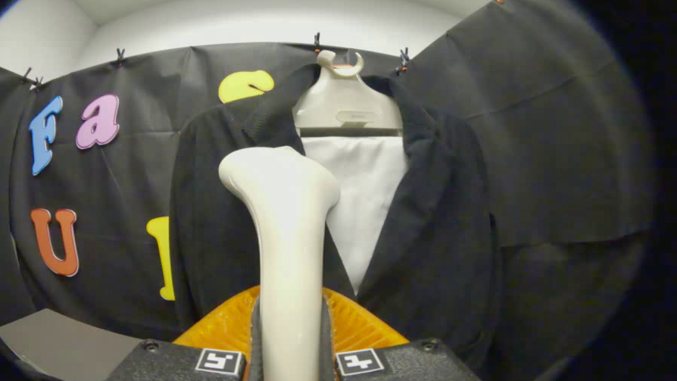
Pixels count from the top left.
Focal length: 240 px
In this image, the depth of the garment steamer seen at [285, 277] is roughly 11cm.
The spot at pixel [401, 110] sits 26cm from the camera.
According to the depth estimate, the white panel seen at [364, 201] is 22cm from the camera.
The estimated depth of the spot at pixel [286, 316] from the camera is 10cm.
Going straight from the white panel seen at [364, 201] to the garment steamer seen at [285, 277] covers 13cm.
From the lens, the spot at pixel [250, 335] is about 8cm away.
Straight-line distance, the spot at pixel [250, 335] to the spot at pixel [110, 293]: 86cm.
